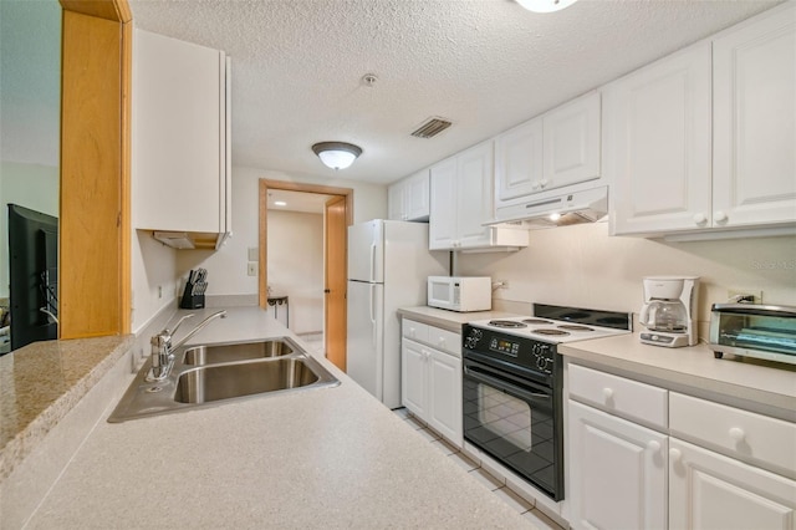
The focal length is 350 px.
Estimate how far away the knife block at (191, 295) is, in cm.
284.4
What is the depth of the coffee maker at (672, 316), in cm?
158.0
